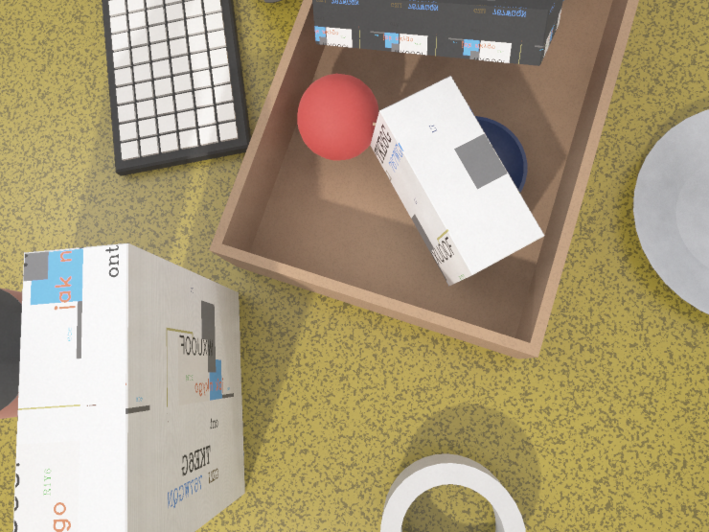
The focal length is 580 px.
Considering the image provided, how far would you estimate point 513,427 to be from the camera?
482 mm

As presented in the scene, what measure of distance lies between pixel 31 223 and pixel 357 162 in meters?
0.319

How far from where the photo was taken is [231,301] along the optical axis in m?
0.498

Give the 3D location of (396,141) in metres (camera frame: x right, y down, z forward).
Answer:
(0.030, -0.090, 0.419)

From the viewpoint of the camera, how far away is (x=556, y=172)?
51.3 cm

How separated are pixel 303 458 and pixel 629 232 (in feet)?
1.114

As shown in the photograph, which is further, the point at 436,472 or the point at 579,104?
the point at 579,104

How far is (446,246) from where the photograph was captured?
0.431m

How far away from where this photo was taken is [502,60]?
0.415 m

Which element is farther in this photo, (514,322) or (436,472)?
(514,322)

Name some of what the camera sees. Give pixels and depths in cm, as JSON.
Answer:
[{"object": "box", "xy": [451, 181], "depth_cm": 41.6}]

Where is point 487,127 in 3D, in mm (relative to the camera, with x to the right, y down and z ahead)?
(116, -122, 508)

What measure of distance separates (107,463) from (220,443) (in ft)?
0.497

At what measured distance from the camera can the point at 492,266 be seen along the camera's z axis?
0.504 metres

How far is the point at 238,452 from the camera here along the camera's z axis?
0.481 meters

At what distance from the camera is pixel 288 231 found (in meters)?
0.525

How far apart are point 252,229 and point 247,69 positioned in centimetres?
16.6
